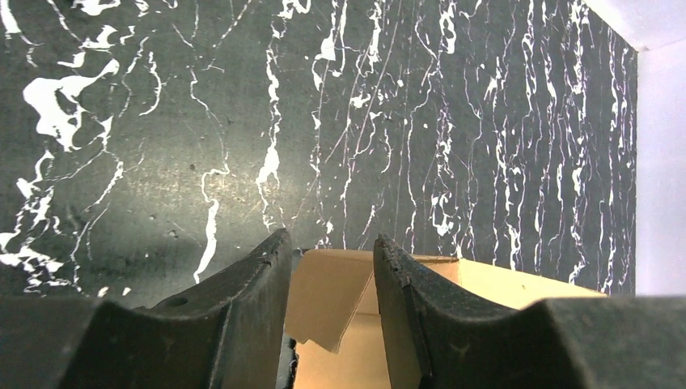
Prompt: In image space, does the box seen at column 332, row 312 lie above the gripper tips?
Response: No.

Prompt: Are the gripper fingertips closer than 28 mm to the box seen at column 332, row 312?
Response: No.

